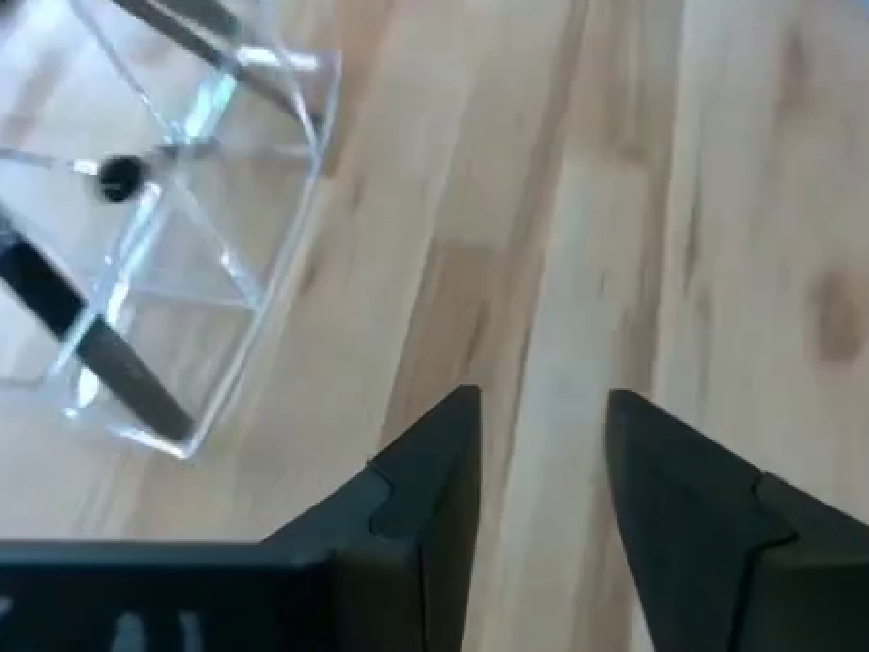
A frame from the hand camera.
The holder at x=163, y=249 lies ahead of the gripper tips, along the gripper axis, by 134 millimetres.
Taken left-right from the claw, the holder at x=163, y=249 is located 137 millimetres left.
